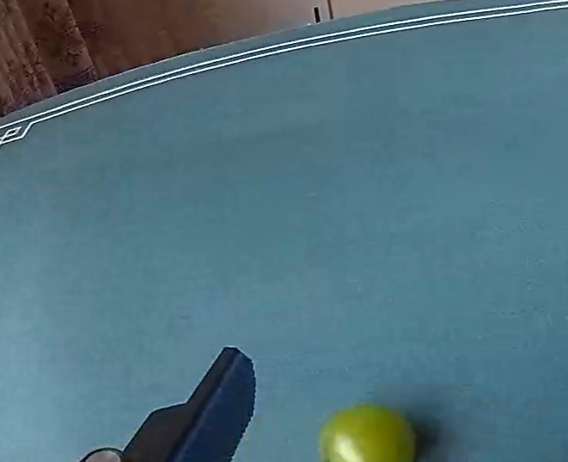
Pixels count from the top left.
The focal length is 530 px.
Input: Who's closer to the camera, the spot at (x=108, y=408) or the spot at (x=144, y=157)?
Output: Closer: the spot at (x=108, y=408)
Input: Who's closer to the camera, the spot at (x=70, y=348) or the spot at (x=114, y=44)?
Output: Closer: the spot at (x=70, y=348)
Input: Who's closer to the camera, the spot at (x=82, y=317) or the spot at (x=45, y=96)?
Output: Closer: the spot at (x=82, y=317)
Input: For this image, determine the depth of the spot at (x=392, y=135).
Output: Roughly 0.320 m from the viewpoint.
